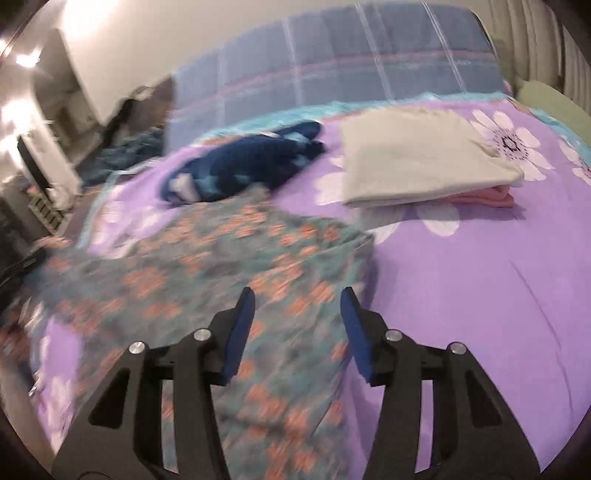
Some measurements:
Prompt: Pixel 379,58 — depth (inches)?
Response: Approximately 23.7 in.

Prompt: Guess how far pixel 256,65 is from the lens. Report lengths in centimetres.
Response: Approximately 69.8 cm.

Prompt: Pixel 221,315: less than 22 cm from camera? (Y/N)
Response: Y.

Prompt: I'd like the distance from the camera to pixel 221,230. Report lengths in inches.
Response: Approximately 11.0 in.

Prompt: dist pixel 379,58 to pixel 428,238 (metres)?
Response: Approximately 0.786 m.

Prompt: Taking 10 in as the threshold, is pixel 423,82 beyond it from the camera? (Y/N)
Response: Y.

